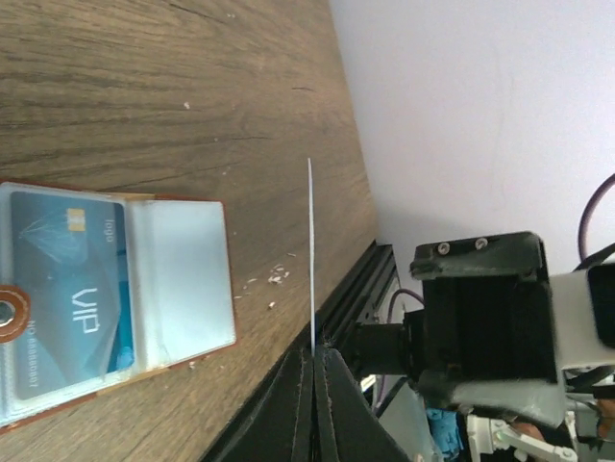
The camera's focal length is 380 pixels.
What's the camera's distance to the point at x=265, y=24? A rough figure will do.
roughly 41 centimeters
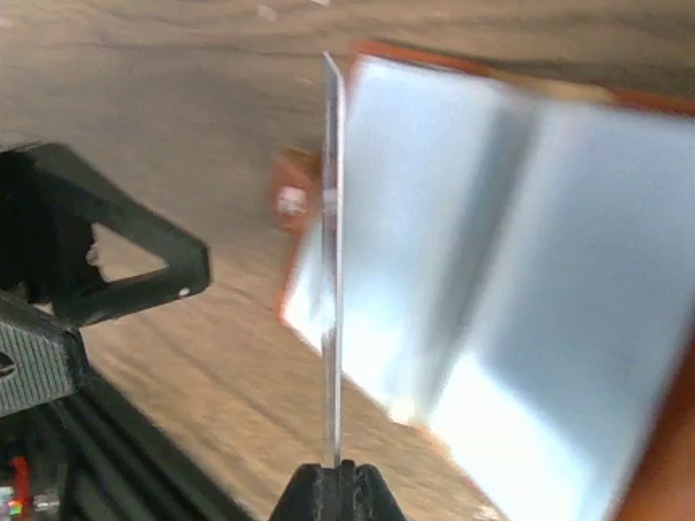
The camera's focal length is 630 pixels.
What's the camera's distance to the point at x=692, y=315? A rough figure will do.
roughly 11 centimeters
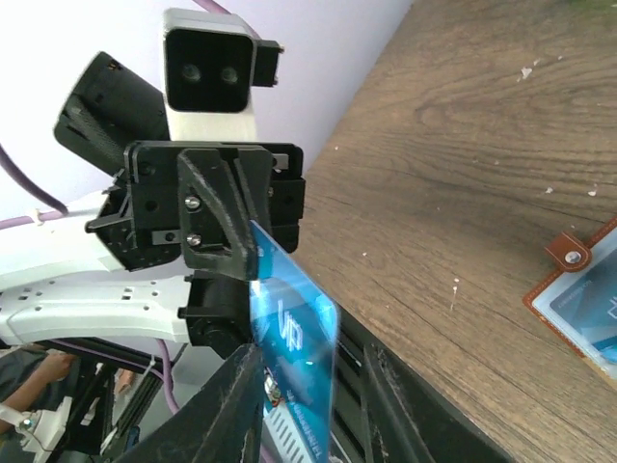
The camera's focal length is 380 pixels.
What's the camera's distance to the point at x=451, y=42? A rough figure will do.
roughly 54 centimeters
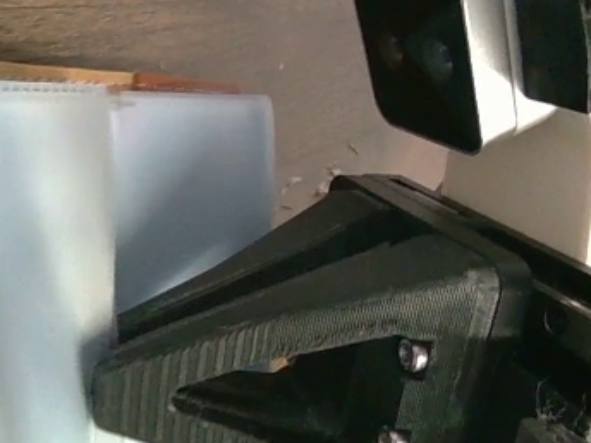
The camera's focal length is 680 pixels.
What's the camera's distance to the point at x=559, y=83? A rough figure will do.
roughly 13 centimeters
